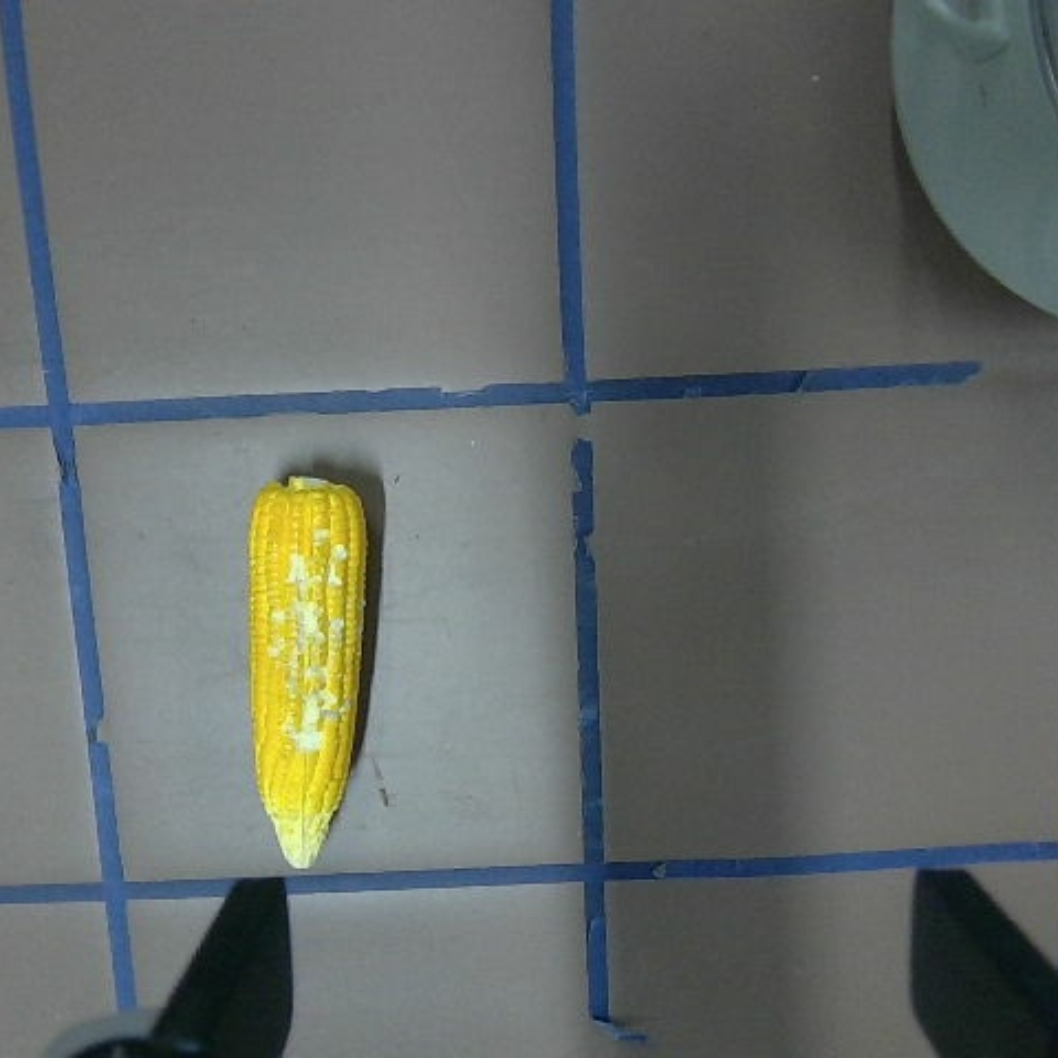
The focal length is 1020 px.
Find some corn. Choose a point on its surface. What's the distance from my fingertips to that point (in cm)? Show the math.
Where the fingertips would meet: at (592, 899), depth ≈ 16.0 cm
Corn: at (309, 519), depth ≈ 43.9 cm
Ahead = object depth - fingertip depth = 43.9 - 16.0 = 27.9 cm
Right of the fingertips ≈ -10.0 cm
Down from the fingertips ≈ -6.4 cm
Straight-line distance = √(ahead² + right² + down²) = √(27.9² + (-10.0)² + (-6.4)²) = 30.3 cm
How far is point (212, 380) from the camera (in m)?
0.471
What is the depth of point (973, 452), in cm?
47.7
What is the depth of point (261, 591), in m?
0.446
